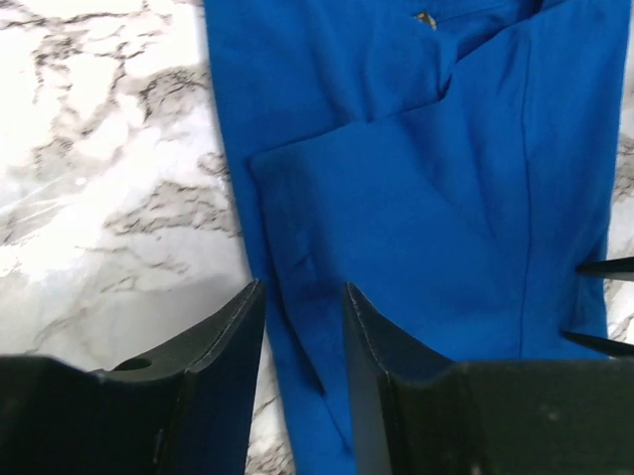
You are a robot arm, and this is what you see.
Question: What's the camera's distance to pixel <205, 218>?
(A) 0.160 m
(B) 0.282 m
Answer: (A) 0.160 m

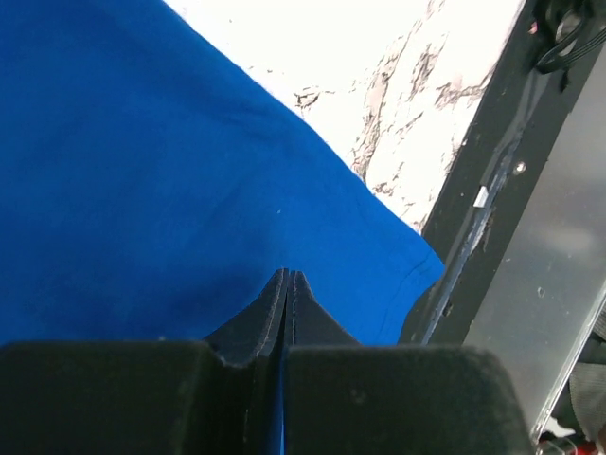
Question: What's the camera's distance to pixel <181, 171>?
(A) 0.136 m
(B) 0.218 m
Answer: (A) 0.136 m

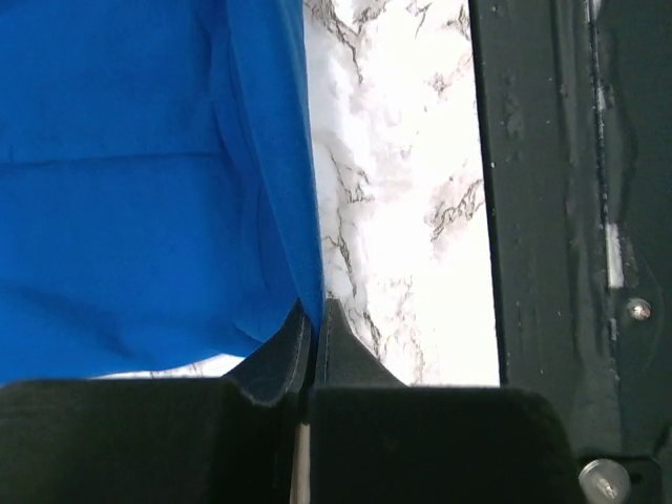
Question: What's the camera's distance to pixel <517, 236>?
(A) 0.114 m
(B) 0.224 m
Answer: (B) 0.224 m

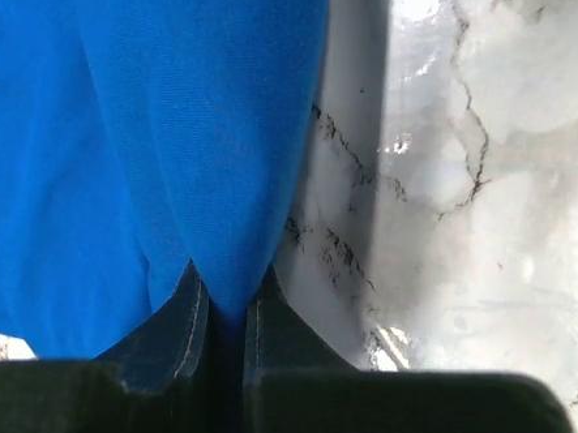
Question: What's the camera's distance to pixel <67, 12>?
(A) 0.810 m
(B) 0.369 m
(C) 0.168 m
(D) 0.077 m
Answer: (C) 0.168 m

